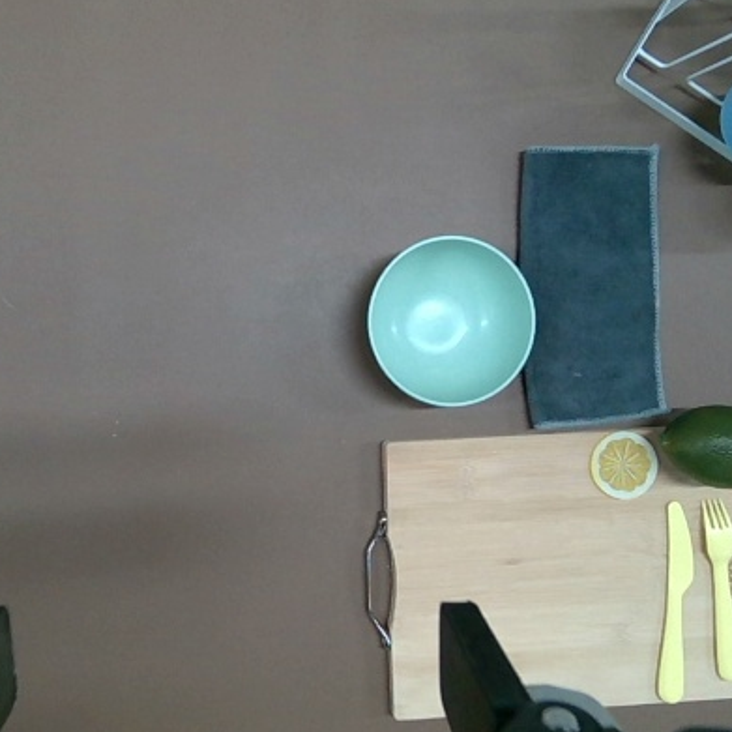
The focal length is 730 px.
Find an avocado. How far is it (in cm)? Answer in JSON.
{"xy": [721, 444], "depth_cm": 56.1}
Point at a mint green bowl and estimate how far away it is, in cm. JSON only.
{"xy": [450, 321], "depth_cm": 60.7}
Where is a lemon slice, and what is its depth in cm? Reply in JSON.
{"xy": [624, 465], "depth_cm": 61.4}
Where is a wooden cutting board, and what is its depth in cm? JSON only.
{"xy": [532, 573], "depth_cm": 61.3}
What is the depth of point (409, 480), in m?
0.61
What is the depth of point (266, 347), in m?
0.61
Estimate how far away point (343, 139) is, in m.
0.61
